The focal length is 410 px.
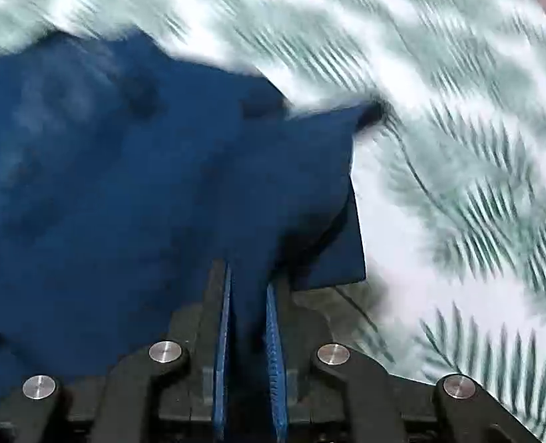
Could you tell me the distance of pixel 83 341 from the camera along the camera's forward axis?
0.662 feet

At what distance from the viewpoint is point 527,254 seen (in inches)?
10.33

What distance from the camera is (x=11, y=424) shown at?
56 mm

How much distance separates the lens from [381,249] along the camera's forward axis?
0.266 metres

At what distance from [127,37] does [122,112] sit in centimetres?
12.7

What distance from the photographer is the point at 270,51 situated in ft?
1.328

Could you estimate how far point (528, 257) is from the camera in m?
0.260

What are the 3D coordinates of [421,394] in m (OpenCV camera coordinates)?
(0.031, 0.036, 0.076)

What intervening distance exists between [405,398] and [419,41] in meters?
0.452

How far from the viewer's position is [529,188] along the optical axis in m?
0.297

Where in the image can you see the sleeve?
(296, 179)

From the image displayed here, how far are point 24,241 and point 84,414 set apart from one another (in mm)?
219

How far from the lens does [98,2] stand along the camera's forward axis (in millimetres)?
473

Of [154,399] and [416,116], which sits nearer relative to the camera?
[154,399]

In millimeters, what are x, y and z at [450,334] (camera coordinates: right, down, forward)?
(110, 73, 232)

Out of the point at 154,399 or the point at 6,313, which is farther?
the point at 6,313

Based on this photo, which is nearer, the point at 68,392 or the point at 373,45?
the point at 68,392

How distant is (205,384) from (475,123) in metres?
0.354
